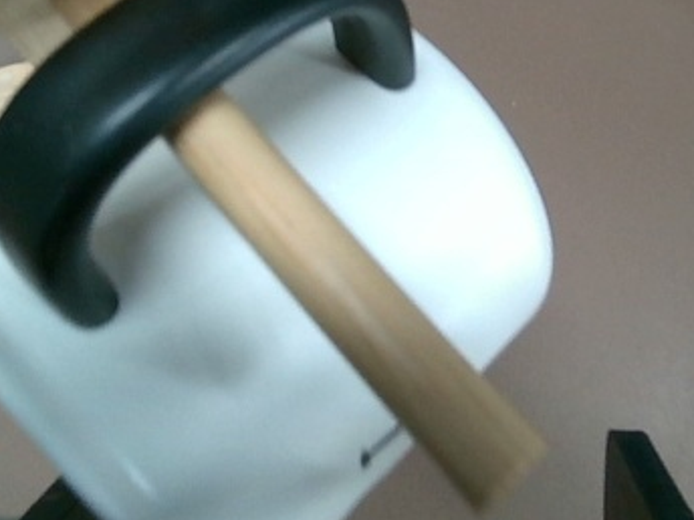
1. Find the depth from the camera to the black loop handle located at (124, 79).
8.7 centimetres
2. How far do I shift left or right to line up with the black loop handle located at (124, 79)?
2.3 centimetres to the left
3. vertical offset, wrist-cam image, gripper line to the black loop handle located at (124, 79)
8.0 centimetres up
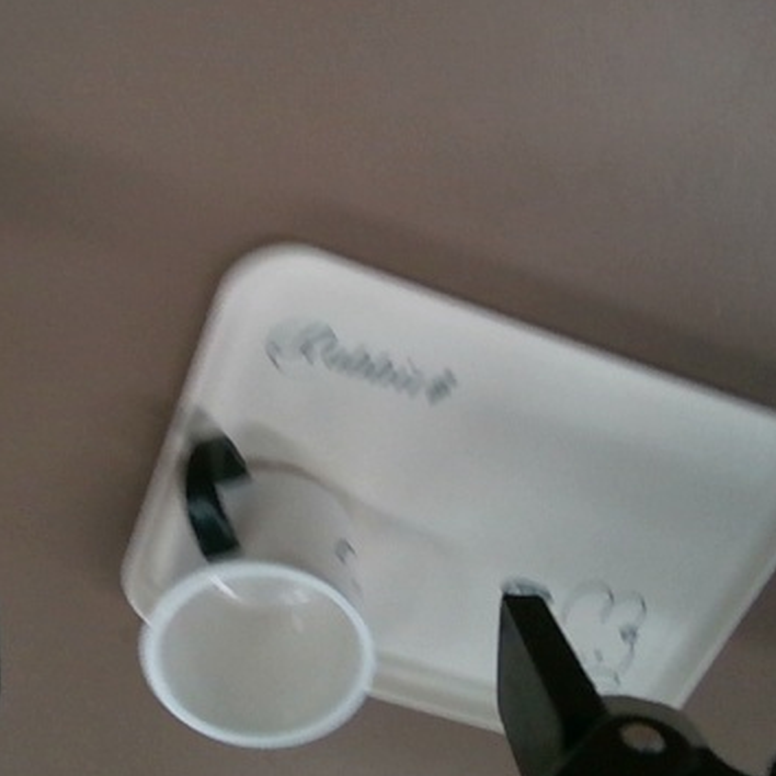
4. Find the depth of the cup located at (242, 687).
38.4 centimetres
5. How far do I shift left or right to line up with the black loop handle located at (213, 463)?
2.7 centimetres to the left
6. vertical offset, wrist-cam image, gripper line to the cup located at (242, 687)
12.4 centimetres down
